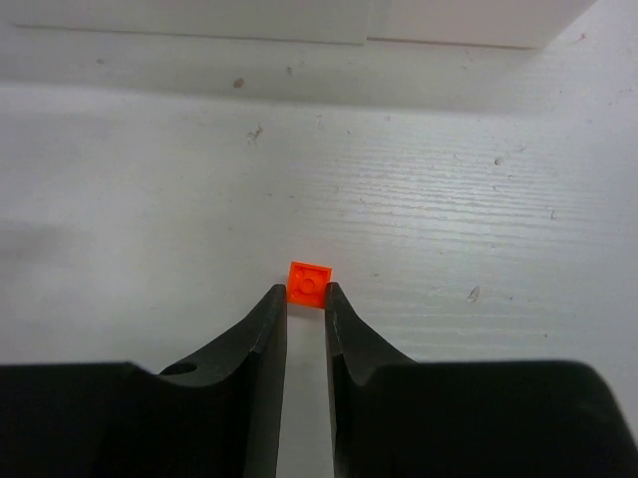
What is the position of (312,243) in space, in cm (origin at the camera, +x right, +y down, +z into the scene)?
(-0.4, 0.1, 17.3)

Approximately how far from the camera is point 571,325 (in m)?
0.16

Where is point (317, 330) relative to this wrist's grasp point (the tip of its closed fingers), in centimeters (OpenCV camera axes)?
(0.4, 1.9, 2.0)

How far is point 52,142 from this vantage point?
0.19 meters

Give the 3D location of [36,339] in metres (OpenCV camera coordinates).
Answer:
(-0.128, 0.044, 0.175)

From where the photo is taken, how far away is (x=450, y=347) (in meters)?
0.17

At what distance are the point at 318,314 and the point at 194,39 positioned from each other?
0.470 feet

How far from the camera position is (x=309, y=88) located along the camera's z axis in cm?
18.2

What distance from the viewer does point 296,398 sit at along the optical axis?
16.6 cm

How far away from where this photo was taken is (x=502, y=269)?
16.8 centimetres

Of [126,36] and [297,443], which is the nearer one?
[297,443]

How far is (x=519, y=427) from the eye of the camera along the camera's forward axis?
1.21 inches

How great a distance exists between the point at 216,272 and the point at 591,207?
0.544ft

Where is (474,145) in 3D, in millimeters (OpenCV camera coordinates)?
(68, -43, 175)

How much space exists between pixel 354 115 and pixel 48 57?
0.15 meters

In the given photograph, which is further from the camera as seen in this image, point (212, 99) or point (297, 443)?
point (212, 99)

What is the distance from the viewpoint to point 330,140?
0.587 feet

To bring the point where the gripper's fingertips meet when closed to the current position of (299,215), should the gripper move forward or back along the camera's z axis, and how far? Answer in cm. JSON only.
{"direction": "forward", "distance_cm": 2.6}

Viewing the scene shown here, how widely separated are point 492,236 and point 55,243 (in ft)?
0.65

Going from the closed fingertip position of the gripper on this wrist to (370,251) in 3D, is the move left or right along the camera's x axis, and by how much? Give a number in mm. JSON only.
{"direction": "right", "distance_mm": 27}

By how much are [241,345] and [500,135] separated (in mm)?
148

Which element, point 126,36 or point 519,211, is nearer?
point 519,211

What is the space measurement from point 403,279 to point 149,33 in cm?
16.7

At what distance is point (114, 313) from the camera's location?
0.17 metres

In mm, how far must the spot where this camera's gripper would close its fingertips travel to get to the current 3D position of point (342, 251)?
31
